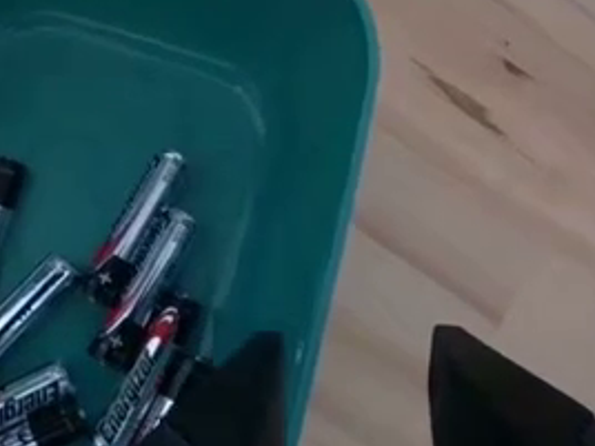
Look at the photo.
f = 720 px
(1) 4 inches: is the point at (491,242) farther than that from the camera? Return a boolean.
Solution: true
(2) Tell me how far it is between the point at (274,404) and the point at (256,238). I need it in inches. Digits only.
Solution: 4.1
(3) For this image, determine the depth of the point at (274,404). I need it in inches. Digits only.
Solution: 3.5
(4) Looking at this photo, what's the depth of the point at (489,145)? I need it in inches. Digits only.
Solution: 8.7
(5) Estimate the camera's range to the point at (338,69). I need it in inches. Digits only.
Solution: 6.2
